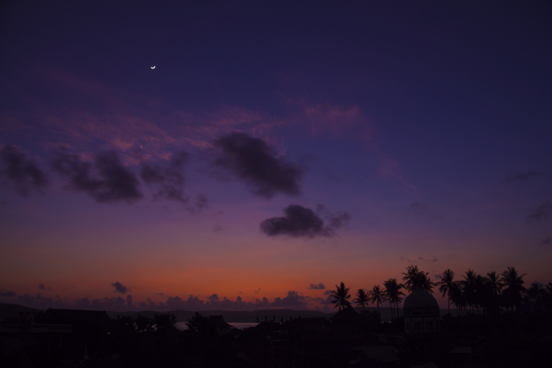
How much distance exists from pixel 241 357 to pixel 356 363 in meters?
18.4

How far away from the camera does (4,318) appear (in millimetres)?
64625

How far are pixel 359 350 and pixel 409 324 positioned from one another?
3432 centimetres

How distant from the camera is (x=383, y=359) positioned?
51.6 metres

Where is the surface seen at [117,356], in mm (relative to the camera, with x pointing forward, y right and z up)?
(48625, -21047, -22905)

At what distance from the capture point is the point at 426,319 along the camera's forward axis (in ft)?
252

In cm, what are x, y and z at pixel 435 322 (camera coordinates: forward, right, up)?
(7669, 3342, -2891)

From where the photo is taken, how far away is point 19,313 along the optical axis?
56.7 metres

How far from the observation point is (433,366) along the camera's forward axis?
42.8 meters

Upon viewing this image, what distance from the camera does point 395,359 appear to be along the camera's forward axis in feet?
177

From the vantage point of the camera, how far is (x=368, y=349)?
172 ft

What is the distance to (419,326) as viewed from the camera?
7675 cm

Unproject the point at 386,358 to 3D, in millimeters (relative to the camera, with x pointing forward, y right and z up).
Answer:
(52312, 15800, -24873)

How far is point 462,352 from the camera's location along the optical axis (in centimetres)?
6066
